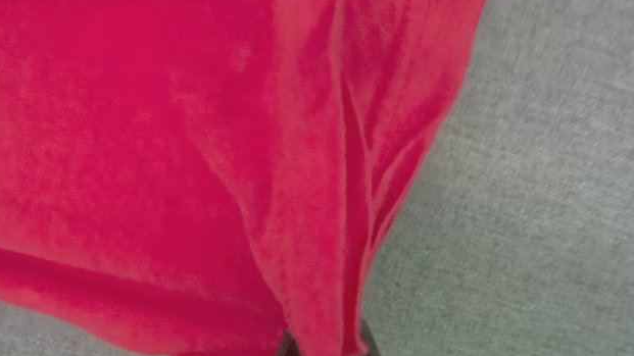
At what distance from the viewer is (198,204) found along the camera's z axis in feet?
0.422

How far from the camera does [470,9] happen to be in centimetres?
12.7

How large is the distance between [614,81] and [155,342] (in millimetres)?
134

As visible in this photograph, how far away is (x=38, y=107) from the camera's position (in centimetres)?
13.5

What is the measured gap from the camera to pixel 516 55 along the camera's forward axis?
13.0 cm

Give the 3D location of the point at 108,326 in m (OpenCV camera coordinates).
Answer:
(-0.055, 0.039, 0.128)

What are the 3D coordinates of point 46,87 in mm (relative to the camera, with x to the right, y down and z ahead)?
(-71, -24, 135)

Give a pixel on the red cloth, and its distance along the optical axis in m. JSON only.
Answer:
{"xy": [70, 80], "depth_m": 0.135}

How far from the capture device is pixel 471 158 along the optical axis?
0.129m

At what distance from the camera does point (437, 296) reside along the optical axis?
0.128 m

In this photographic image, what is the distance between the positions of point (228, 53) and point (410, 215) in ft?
0.201

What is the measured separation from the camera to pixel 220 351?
0.125 m

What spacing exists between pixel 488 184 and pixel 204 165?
7.2 centimetres

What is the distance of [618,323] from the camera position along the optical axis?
0.124 metres
